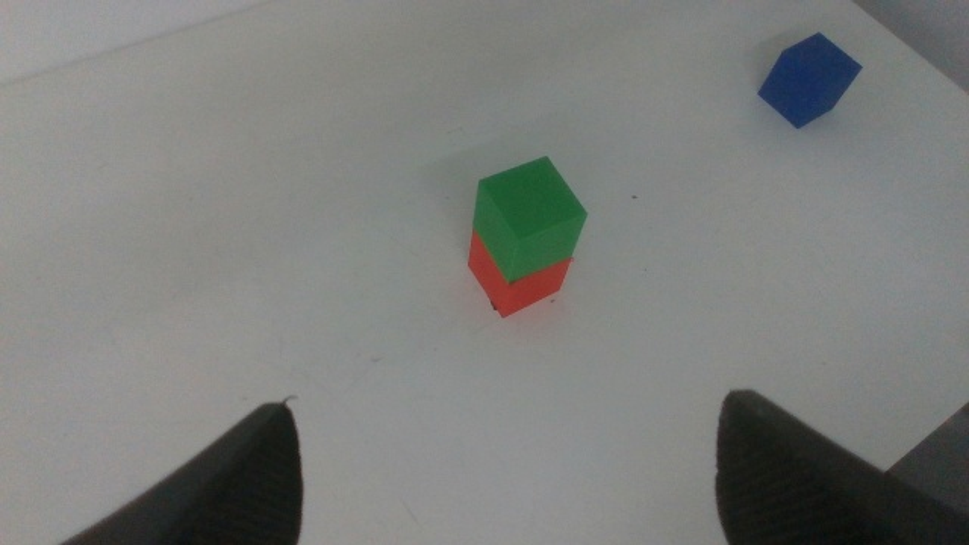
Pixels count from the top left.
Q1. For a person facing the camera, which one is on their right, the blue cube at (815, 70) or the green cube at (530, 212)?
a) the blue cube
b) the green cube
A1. b

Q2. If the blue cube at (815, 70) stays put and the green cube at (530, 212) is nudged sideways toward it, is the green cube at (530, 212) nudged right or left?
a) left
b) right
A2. b

